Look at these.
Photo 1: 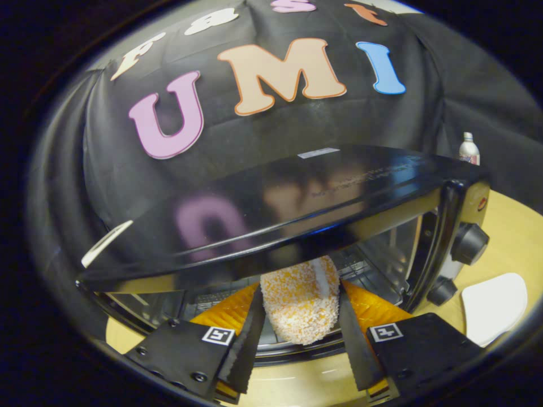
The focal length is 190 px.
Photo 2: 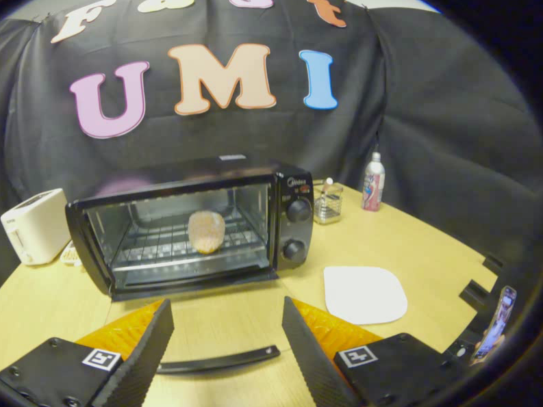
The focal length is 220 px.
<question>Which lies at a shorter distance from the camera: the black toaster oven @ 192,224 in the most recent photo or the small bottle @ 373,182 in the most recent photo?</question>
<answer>The black toaster oven</answer>
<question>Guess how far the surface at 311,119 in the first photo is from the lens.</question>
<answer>50.9cm</answer>
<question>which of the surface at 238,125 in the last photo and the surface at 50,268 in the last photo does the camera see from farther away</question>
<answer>The surface at 238,125 in the last photo</answer>
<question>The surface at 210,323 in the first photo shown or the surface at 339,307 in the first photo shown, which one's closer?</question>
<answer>The surface at 210,323 in the first photo shown</answer>
